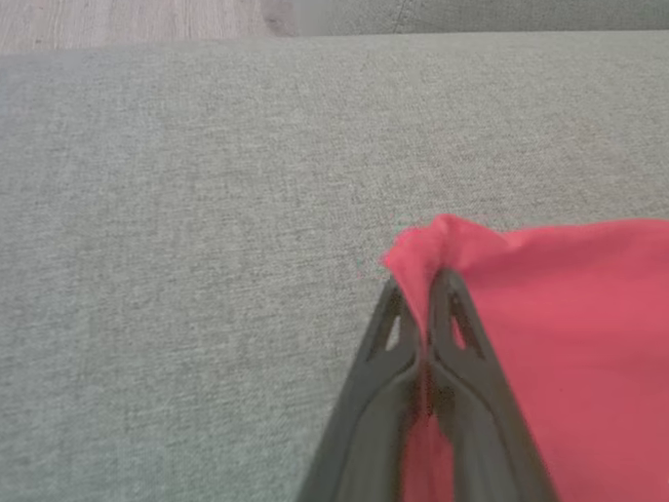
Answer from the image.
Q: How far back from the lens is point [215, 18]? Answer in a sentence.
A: Point [215, 18] has a depth from the camera of 82 cm.
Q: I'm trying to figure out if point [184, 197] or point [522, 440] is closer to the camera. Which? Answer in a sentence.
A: Of point [522, 440] and point [184, 197], the one nearer the lens is point [522, 440].
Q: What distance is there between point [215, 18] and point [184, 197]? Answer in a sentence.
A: As the crow flies, point [215, 18] to point [184, 197] is 75 cm.
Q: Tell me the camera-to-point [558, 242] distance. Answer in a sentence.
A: The z-distance from the camera to point [558, 242] is 15 cm.
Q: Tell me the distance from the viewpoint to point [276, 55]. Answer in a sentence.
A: The depth of point [276, 55] is 23 cm.
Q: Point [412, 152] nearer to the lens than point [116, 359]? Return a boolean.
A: false
